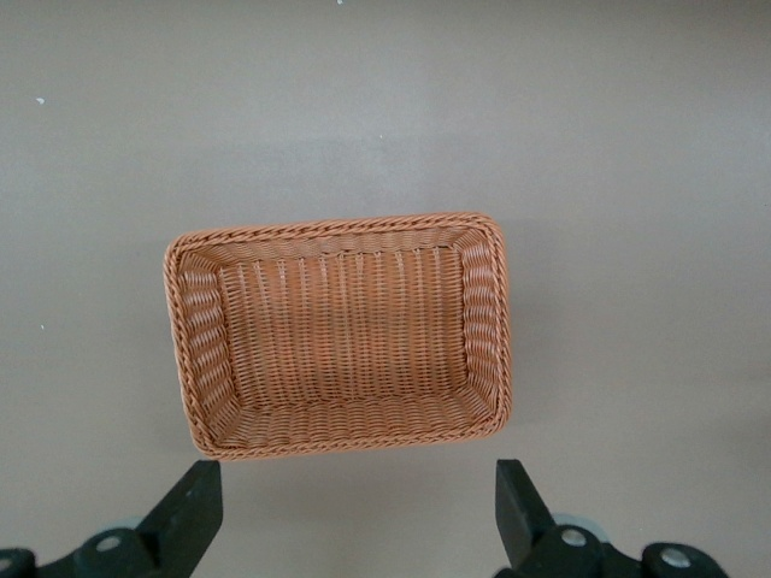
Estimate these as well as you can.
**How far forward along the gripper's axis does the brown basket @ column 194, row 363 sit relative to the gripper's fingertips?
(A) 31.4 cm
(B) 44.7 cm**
(A)

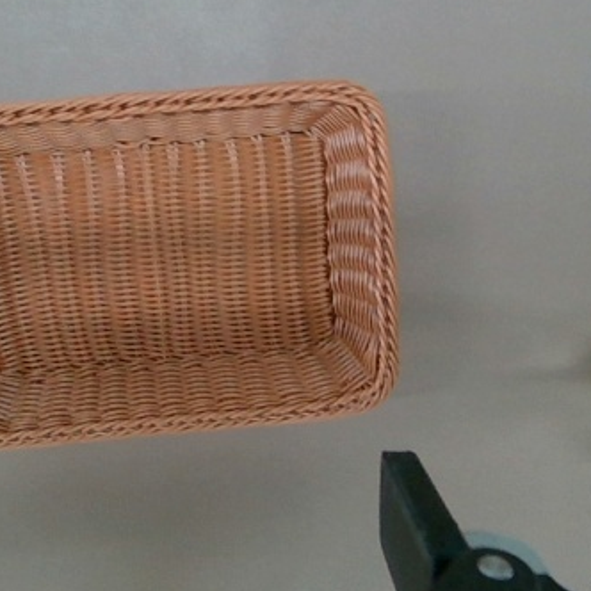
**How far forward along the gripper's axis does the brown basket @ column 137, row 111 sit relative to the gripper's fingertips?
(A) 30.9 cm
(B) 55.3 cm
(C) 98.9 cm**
(A)

